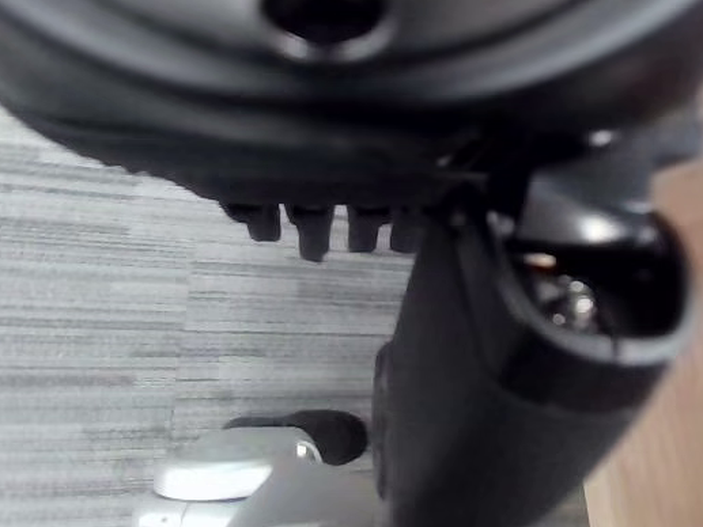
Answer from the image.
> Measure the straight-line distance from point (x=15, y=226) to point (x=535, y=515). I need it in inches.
24.5 inches.
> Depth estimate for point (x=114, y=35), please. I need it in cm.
4.0 centimeters.
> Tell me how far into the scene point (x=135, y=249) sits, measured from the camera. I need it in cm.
51.7 centimeters.
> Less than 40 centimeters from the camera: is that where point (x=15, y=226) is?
No.
